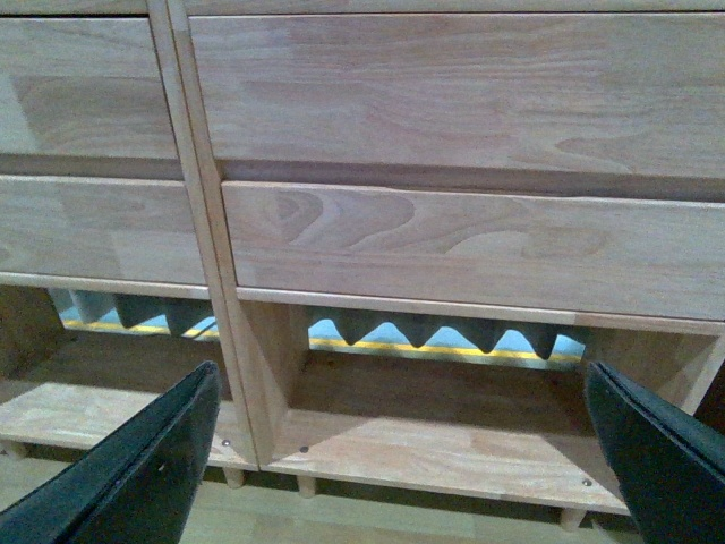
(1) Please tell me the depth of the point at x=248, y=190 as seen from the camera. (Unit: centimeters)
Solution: 47.3 centimeters
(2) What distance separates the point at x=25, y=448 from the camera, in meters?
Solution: 0.843 meters
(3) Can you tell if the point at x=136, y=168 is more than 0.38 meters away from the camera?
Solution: yes
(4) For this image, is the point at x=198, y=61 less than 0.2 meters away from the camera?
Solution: no
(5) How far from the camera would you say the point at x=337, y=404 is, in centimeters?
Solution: 82.5 centimeters
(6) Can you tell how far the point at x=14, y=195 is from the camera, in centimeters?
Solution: 52.0 centimeters
